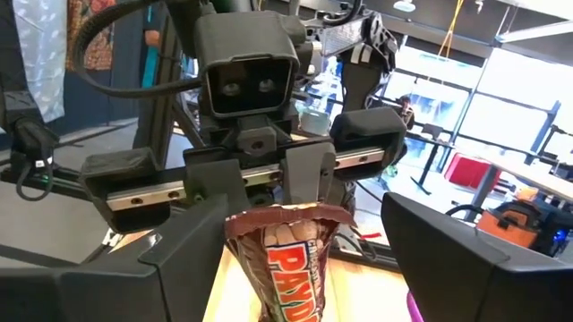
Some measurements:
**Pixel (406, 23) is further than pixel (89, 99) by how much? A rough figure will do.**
~1.0 metres

